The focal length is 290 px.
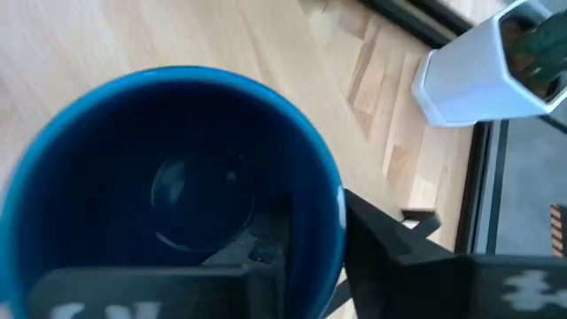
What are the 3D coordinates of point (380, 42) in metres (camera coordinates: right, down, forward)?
(0.149, -0.178, 0.433)

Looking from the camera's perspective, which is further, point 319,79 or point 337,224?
point 319,79

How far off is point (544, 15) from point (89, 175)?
1.609 feet

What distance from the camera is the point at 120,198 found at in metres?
0.122

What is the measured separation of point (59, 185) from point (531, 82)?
1.464ft

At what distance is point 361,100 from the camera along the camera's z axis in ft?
1.336

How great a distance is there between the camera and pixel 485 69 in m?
0.336

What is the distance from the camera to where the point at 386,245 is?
0.065 metres

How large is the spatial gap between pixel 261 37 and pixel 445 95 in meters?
0.301

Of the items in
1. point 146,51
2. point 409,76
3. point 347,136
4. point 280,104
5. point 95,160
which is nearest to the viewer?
point 280,104

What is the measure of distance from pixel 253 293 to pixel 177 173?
0.116m

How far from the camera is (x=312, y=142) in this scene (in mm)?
80

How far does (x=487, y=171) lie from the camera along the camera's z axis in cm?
45.6

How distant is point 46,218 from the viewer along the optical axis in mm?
81

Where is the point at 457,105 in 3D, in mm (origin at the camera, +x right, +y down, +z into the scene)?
(239, -75, 388)

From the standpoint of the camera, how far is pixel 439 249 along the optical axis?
0.210 ft

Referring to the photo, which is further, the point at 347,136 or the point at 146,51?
the point at 347,136
